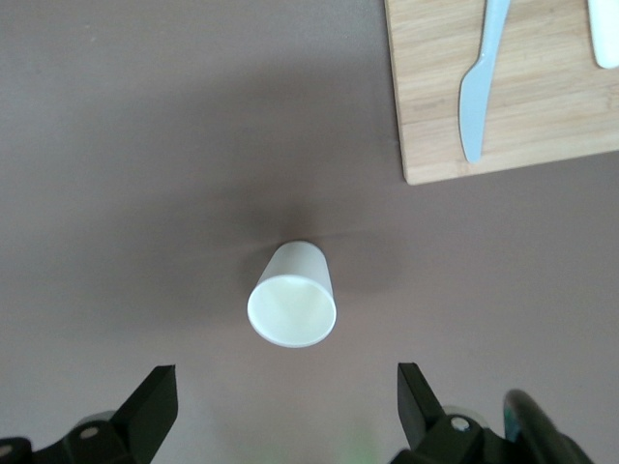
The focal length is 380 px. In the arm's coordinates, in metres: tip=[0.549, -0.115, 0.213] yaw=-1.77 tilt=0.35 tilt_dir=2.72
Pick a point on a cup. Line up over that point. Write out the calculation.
Cup: at (280, 313)
Where the gripper would land: (315, 195)
Gap right in the image ≈ -0.031 m
Gap up in the image ≈ -0.101 m
Image right, in the arm's axes = (cos(yaw), sin(yaw)) = (cos(-1.77), sin(-1.77)) = (-0.198, -0.980)
Image up, in the arm's axes = (-sin(yaw), cos(yaw)) = (0.980, -0.198)
Move = gap right * image right + gap up * image up = -0.031 * (-0.198, -0.980) + (-0.101) * (0.980, -0.198) = (-0.093, 0.050) m
New position = tip + move = (0.549, -0.115) + (-0.093, 0.050) = (0.456, -0.065) m
Length of the move = sqrt((-0.093)^2 + 0.050^2) = 0.106 m
Lined up already (within 0.02 m)? 0.106 >= 0.02, so no
